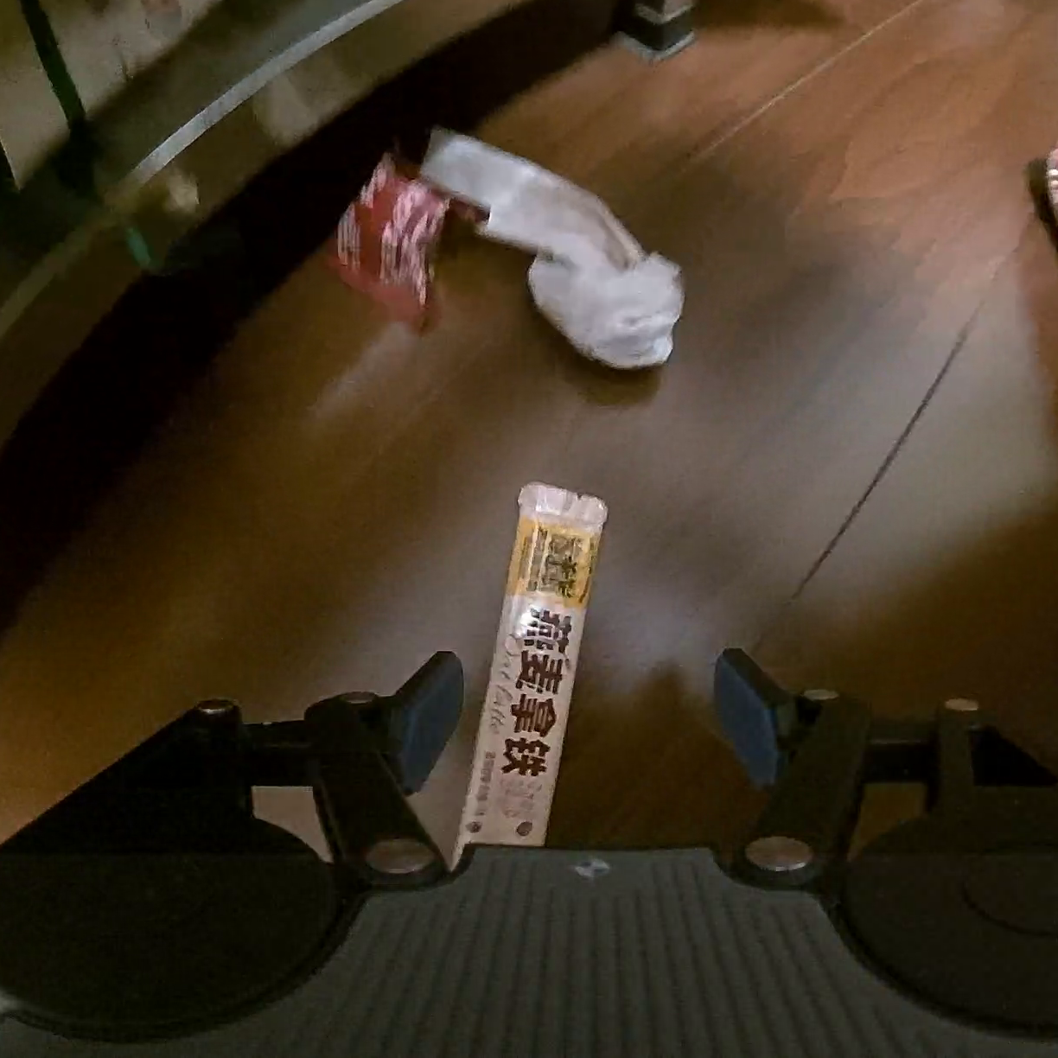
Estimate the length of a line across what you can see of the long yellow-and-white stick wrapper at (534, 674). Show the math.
Actual size ≈ 2.6 cm
Opposite edges: (491, 667), (573, 682)
Size in the image = √((573 − 491)² + (682 − 667)²) = 83 px
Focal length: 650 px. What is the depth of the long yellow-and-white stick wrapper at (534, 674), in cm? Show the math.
Distance from the camera = focal length × actual size / size in the image = 650 × 2.6 / 83 = 20.4 cm
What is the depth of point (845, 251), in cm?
24.8
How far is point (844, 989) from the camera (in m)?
0.04
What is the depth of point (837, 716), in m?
0.10
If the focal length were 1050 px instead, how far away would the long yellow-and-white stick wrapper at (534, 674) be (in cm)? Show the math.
Distance from the camera = focal length × actual size / size in the image = 1050 × 2.6 / 83 = 32.9 cm
